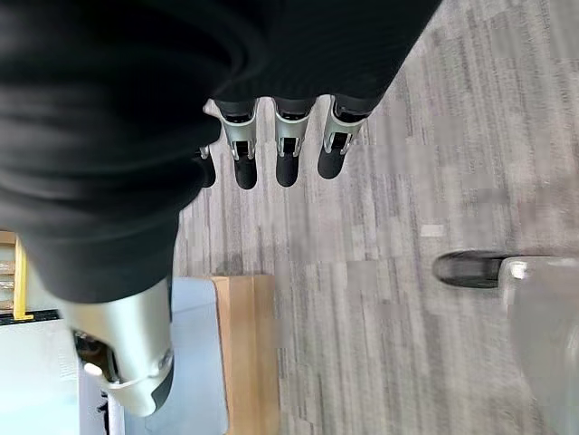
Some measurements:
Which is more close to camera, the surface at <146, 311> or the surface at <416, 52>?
The surface at <146, 311>.
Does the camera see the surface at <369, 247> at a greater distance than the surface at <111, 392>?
Yes.
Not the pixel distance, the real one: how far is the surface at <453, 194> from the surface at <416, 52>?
11.3 inches.
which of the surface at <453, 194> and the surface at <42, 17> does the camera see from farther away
The surface at <453, 194>.
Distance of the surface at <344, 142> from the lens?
5.6 inches.
